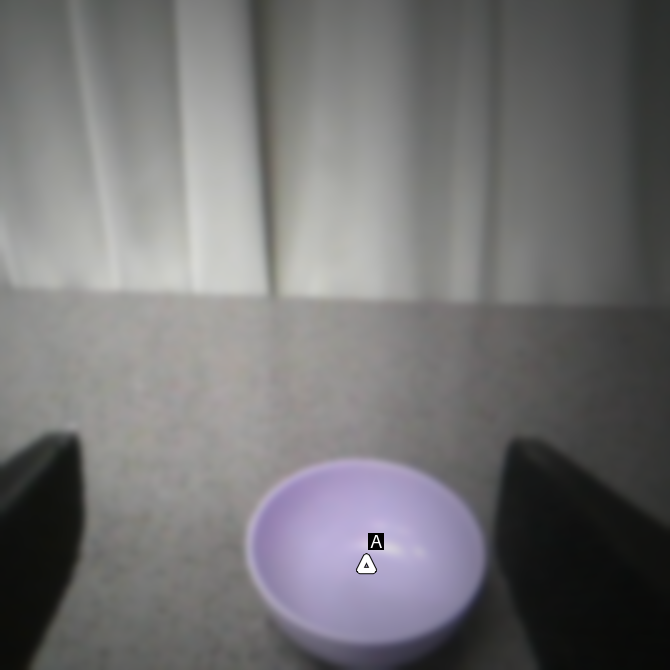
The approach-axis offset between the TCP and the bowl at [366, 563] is 24.7 cm.
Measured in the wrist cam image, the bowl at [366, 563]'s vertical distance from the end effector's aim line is 23.1 cm down.
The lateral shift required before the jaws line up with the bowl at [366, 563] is 4.6 cm right.
